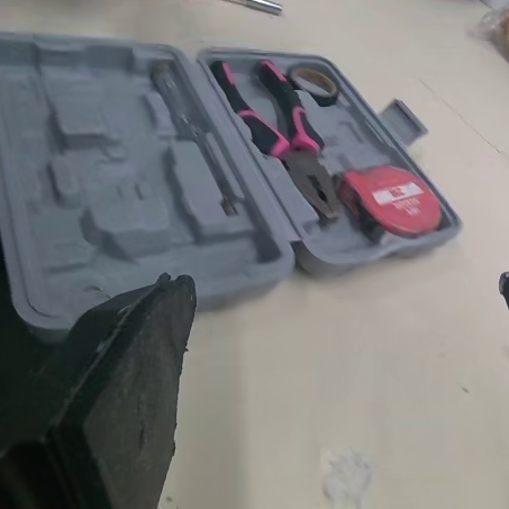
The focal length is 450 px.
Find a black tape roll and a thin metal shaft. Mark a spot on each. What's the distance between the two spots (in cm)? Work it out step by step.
Black tape roll: at (306, 78), depth ~ 37.2 cm
Thin metal shaft: at (251, 1), depth ~ 45.4 cm
Gap across the image ~ 12.5 cm
Depth gap = 45.4 - 37.2 = 8.2 cm
Straight-line distance = sqrt(gap across the image**2 + depth gap**2) = sqrt(12.5**2 + 8.2**2) = 14.9 cm
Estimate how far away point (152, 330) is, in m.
0.074
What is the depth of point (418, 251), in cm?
28.9
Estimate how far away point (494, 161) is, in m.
0.431
